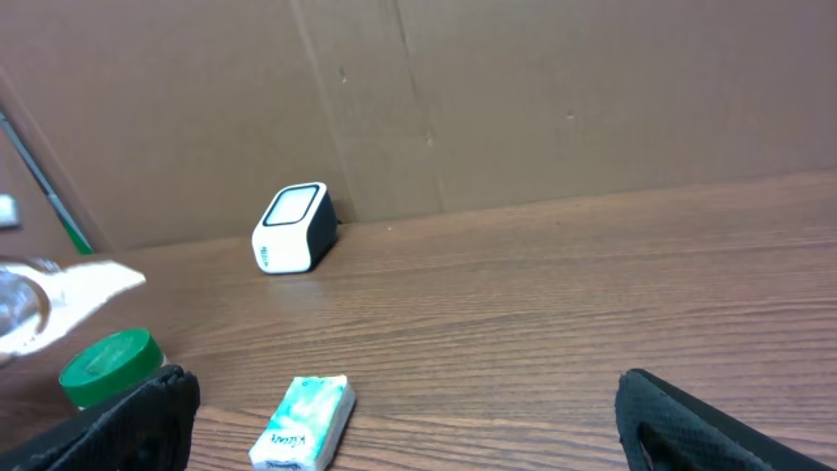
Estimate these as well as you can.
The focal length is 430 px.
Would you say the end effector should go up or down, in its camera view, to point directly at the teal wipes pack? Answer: down
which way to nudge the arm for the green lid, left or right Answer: left
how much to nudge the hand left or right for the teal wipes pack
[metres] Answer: left 0.082
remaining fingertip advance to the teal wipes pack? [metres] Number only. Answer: 0.129
